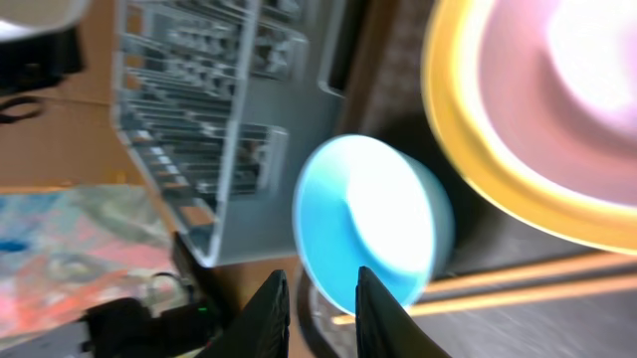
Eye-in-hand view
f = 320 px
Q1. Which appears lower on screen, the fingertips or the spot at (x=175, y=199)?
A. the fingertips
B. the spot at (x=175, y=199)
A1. A

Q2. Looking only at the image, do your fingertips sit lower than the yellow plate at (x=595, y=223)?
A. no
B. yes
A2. B

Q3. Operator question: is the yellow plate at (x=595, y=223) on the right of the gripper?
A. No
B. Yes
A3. B

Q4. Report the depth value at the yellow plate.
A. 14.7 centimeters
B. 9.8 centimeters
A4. A

